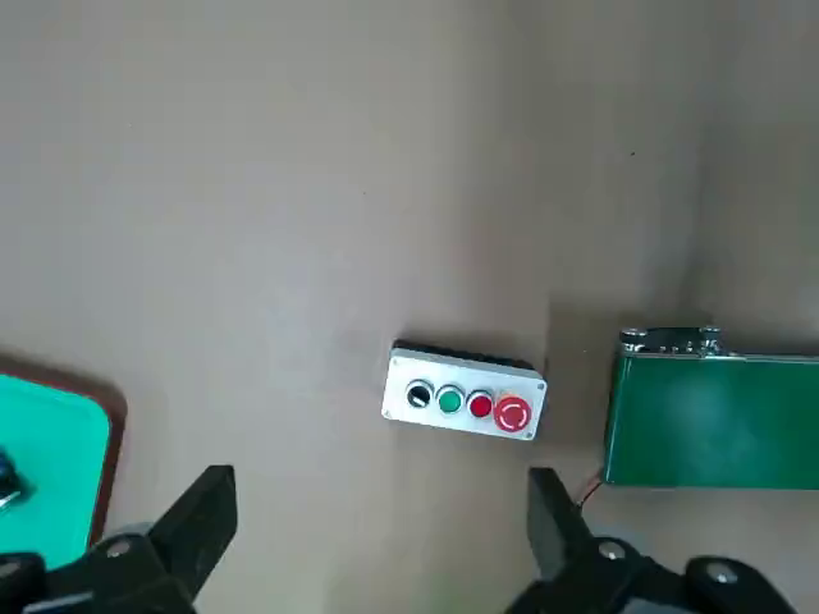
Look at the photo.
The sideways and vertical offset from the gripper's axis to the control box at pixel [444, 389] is 1.5 inches to the right and 3.0 inches down.
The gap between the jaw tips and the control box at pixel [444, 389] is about 14.6 inches.
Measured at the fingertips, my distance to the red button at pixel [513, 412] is 15.0 inches.
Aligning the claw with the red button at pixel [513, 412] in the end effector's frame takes 4.3 inches to the right and 3.8 inches down.
